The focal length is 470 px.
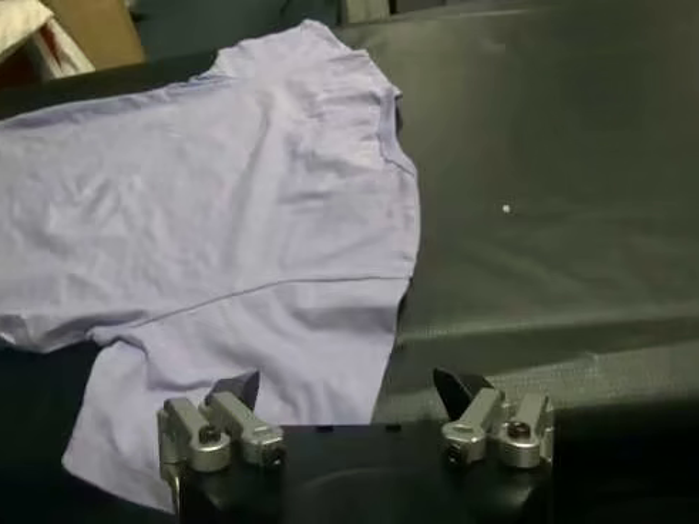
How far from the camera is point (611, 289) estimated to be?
0.966ft

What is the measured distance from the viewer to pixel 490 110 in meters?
0.465

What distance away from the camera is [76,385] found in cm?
28.1

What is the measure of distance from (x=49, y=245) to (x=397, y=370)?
1.026 ft

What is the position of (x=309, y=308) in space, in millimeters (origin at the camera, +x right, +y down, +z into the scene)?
(-26, 30, 300)

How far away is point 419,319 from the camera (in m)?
0.294

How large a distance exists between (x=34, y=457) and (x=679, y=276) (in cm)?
39.6

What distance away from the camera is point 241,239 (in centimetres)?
36.0

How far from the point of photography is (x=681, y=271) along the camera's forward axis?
300 millimetres

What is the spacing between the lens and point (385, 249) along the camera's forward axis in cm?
33.8

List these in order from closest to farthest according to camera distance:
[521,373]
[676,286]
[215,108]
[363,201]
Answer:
[521,373] < [676,286] < [363,201] < [215,108]

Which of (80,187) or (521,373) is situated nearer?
(521,373)

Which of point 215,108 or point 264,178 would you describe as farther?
point 215,108

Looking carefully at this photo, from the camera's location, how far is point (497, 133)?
43.6 cm

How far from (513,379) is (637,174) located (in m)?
0.219

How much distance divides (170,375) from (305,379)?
3.24 inches

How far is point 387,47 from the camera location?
1.966ft

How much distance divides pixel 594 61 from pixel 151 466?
55.5 centimetres

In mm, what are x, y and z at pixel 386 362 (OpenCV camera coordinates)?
(21, 58, 270)

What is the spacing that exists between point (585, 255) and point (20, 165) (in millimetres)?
557

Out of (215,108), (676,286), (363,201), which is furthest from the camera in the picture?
(215,108)

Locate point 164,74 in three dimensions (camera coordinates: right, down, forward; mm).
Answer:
(-253, -255, 628)

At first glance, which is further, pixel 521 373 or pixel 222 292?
pixel 222 292
